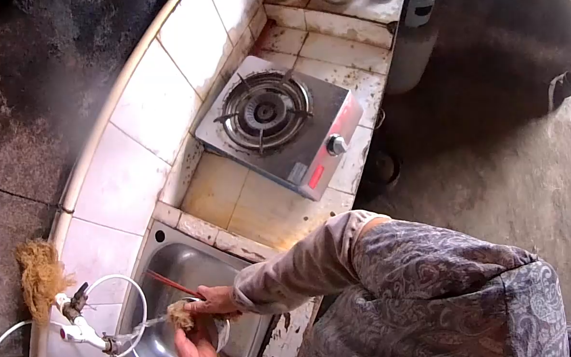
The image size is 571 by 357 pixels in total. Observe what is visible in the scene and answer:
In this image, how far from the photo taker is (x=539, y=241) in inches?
45.35

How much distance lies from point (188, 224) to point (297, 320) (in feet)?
1.100

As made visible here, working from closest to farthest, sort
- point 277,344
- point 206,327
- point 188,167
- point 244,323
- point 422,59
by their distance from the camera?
1. point 206,327
2. point 277,344
3. point 244,323
4. point 188,167
5. point 422,59

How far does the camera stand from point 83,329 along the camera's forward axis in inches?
12.88

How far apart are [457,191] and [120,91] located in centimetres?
147.7

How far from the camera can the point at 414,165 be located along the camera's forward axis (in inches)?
52.62

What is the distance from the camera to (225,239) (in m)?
0.662

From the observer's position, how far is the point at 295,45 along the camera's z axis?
941mm

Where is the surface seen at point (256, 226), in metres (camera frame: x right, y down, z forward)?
(-0.077, 0.126, 0.780)

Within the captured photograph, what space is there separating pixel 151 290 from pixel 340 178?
2.092ft

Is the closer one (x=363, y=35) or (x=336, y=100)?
(x=336, y=100)

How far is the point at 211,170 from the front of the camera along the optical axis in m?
0.851

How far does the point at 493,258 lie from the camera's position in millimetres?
154

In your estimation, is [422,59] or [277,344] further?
[422,59]

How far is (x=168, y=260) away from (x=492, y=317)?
777 mm

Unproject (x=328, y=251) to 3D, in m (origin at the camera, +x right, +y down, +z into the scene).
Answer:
(0.056, 0.097, 0.383)

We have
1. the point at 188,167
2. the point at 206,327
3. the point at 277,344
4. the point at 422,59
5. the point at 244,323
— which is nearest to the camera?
the point at 206,327

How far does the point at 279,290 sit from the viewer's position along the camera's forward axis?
1.410 feet

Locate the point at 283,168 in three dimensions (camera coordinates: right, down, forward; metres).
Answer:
(-0.005, -0.023, 0.698)

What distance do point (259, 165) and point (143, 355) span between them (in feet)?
1.992

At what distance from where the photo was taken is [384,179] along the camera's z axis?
1324 millimetres

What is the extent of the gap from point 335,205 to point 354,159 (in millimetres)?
136
